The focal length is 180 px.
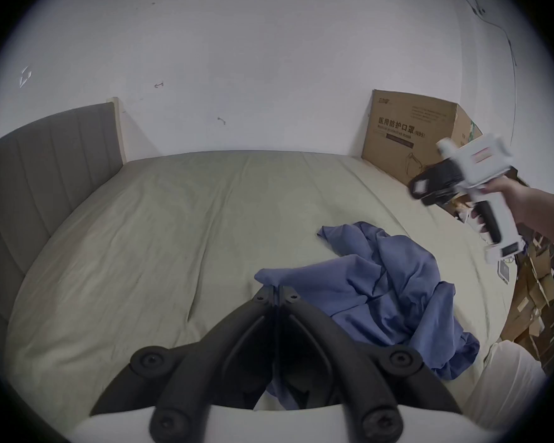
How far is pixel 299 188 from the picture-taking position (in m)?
0.56

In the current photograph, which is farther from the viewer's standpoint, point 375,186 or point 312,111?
point 312,111

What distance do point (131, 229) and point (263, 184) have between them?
400 mm

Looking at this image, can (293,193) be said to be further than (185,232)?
Yes

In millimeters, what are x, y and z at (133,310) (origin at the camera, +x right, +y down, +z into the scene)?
(-213, 136, 189)

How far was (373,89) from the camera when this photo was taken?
839mm

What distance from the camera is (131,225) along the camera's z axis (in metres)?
0.34

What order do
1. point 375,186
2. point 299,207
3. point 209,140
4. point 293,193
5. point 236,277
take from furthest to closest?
point 209,140 → point 375,186 → point 293,193 → point 299,207 → point 236,277

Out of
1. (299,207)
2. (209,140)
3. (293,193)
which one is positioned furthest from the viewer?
(209,140)

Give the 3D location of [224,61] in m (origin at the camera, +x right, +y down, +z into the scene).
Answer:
(-0.253, -0.782, 0.614)

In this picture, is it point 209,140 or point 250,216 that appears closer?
point 250,216

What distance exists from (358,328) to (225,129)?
97.2cm

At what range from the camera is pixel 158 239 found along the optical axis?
315 millimetres

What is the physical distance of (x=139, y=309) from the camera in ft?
0.64

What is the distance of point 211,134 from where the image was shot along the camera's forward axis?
831 millimetres

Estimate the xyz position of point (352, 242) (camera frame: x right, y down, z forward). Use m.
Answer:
(0.145, 0.042, 0.323)

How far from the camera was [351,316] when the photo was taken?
0.20m

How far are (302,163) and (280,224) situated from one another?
1.584ft

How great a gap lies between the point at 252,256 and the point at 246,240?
0.143 ft

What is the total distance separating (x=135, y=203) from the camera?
16.14 inches

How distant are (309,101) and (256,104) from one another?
29.6 cm

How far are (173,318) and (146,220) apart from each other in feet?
0.89

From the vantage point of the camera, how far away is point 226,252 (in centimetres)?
31.3
